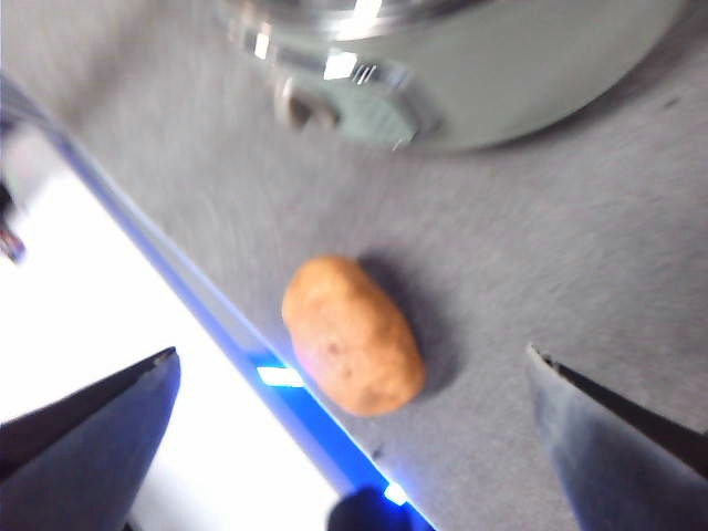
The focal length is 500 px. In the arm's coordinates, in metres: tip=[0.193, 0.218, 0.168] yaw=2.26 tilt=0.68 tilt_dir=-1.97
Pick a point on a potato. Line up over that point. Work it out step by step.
Potato: at (352, 337)
Going straight down, the gripper lands at: (461, 370)
Offset right in the picture ~ -0.048 m
Offset up in the picture ~ 0.015 m
Picture right, in the arm's axes = (cos(yaw), sin(yaw)) = (cos(2.26), sin(2.26)) = (-0.636, 0.772)
Picture up, in the arm's axes = (-sin(yaw), cos(yaw)) = (-0.772, -0.636)
Move = offset right * picture right + offset up * picture up = -0.048 * (-0.636, 0.772) + 0.015 * (-0.772, -0.636) = (0.019, -0.047) m
New position = tip + move = (0.193, 0.218) + (0.019, -0.047) = (0.212, 0.171) m
Length of the move = sqrt(0.019**2 + (-0.047)**2) = 0.051 m
Already lined up (within 0.02 m)? 0.051 >= 0.02, so no
